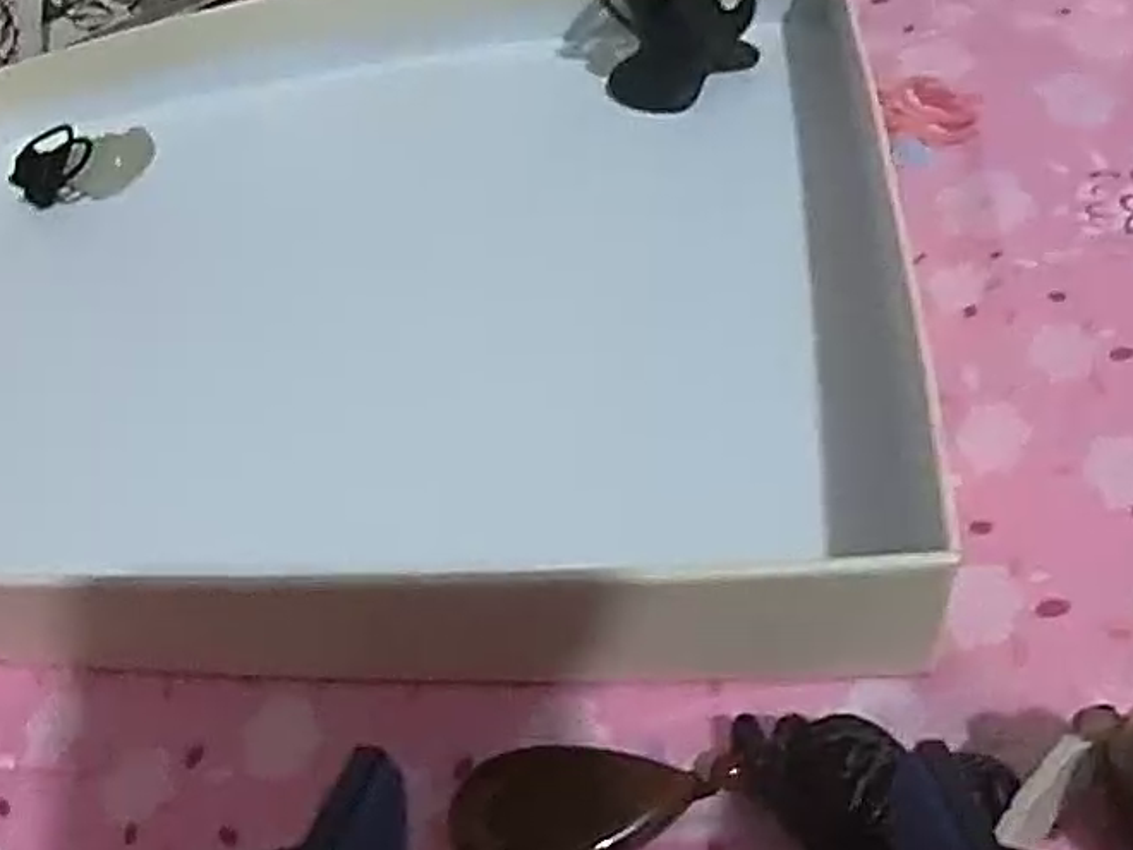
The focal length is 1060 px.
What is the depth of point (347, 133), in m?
0.310
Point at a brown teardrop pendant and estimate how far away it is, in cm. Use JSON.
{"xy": [539, 816], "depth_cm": 15.8}
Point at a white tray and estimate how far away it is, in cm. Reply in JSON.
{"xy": [435, 359], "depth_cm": 23.6}
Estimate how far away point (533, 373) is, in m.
0.229
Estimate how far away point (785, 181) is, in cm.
26.3
